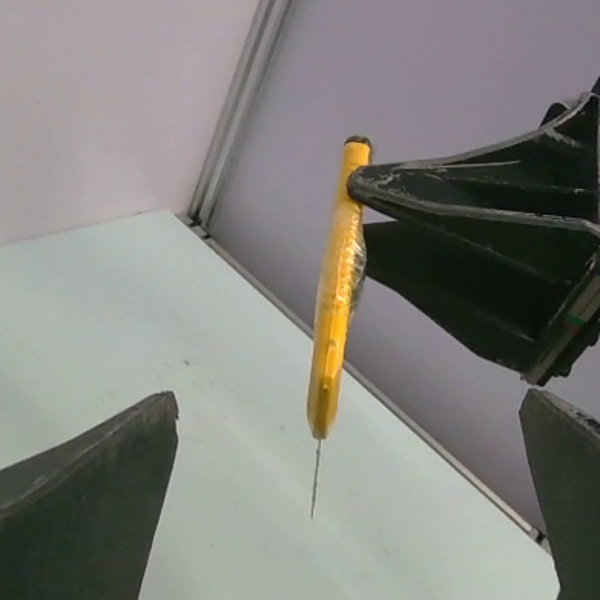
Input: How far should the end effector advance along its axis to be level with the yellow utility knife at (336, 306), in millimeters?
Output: 24 millimeters.
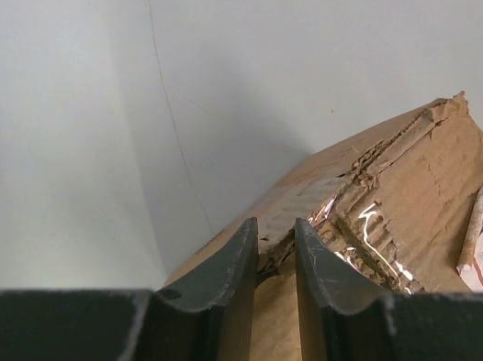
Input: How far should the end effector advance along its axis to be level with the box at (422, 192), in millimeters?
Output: 19 millimeters.
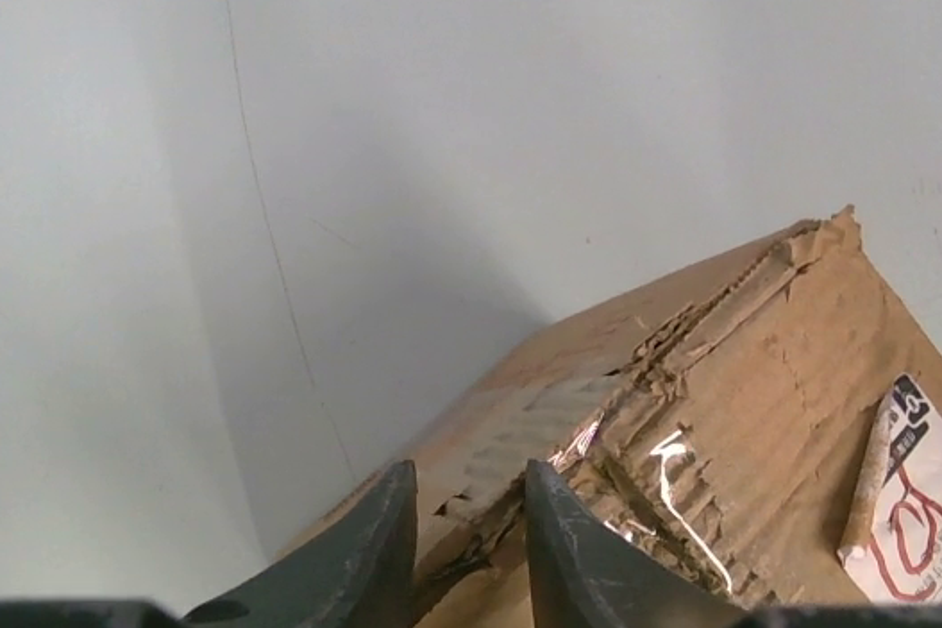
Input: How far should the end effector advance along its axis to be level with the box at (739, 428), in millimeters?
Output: 14 millimeters.
